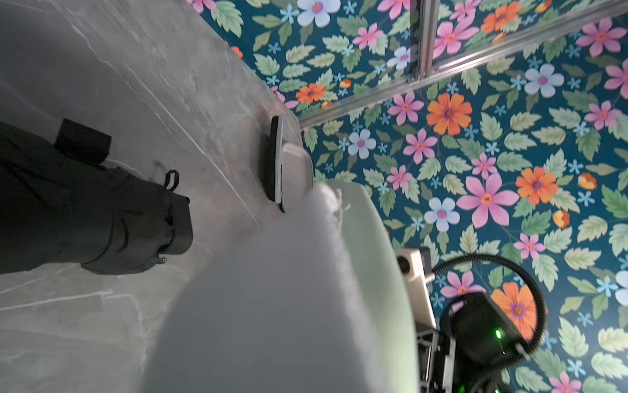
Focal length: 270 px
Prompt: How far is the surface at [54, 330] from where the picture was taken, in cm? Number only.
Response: 18.8

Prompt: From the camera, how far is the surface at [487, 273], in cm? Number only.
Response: 68.7

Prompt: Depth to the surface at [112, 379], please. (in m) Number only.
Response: 0.213

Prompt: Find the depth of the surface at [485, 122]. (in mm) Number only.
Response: 724

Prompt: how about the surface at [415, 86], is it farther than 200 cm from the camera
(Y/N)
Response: N

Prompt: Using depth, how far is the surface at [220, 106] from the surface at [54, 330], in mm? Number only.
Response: 336

